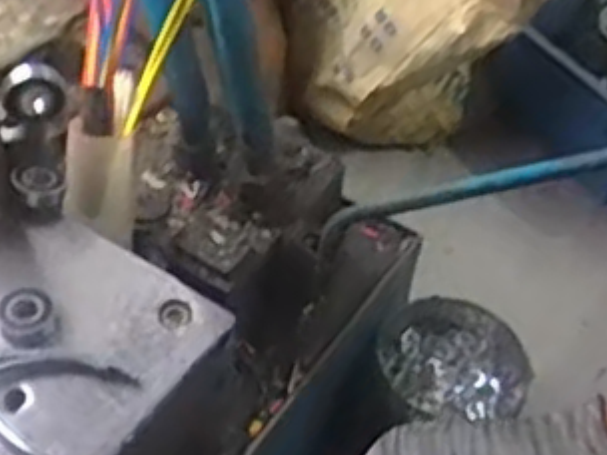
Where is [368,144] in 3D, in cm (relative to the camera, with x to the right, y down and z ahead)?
(7.9, -10.2, 139.3)

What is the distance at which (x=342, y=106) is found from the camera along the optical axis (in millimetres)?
1319

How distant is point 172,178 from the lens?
83.3 cm

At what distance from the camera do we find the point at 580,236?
4.591 ft

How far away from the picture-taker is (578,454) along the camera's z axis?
487 millimetres

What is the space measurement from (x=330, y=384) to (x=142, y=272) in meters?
0.296

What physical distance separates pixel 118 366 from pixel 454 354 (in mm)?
418

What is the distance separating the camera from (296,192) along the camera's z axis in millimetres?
864

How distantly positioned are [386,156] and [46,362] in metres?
0.876

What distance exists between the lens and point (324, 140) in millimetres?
1397

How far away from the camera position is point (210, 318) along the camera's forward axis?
641 millimetres

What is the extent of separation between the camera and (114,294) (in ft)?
2.142

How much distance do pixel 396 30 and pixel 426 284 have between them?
286 millimetres

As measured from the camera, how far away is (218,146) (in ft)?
2.813

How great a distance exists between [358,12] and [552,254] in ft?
1.181

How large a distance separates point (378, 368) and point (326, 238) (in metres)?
0.156

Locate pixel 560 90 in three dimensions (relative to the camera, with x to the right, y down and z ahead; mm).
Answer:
(314, -168, 1405)

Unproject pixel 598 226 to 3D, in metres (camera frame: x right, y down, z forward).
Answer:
(0.356, -0.001, 1.387)
